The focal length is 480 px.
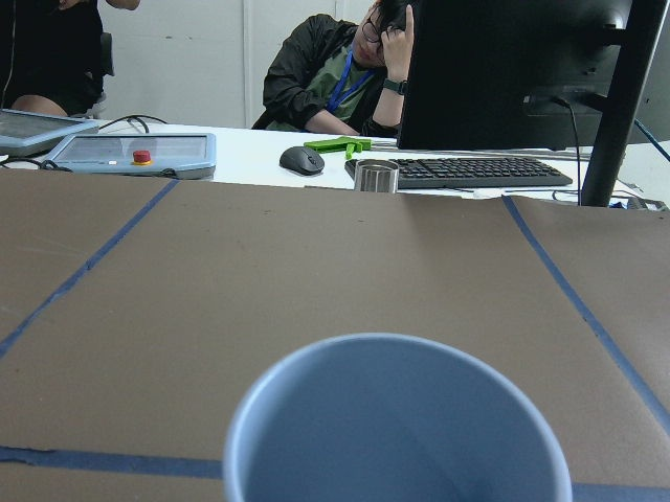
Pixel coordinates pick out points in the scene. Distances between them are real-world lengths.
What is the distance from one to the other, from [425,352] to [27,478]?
19.9cm

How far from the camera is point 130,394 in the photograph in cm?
27.5

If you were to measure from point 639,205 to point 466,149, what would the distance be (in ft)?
1.186

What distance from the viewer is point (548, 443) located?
0.131 meters

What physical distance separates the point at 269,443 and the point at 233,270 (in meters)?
0.266

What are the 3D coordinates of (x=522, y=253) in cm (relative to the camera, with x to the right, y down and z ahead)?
(18.0, 0.4, 46.8)

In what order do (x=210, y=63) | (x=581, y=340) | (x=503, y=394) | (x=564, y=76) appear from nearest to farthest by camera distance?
1. (x=503, y=394)
2. (x=581, y=340)
3. (x=564, y=76)
4. (x=210, y=63)

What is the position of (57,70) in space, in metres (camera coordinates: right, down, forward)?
(-0.844, -0.541, 1.459)

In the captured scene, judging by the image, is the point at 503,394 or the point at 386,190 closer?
the point at 503,394

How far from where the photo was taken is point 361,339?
162mm

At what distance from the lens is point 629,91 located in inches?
23.90

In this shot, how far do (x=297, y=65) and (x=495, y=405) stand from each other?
1410mm

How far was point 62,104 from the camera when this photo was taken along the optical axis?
1443 mm

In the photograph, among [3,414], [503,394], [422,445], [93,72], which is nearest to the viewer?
[503,394]

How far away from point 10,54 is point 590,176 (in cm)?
154.4

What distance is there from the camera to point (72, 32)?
4.882 feet

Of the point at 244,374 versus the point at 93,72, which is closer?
the point at 244,374

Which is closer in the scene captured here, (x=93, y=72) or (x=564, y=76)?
(x=564, y=76)

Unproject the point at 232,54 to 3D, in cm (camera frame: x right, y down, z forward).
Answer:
(-49.6, -93.5, 232.4)

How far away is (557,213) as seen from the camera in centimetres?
56.5

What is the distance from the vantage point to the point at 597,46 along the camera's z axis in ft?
2.102

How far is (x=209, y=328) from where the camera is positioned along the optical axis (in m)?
0.334

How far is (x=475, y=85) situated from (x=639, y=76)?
19.7 cm
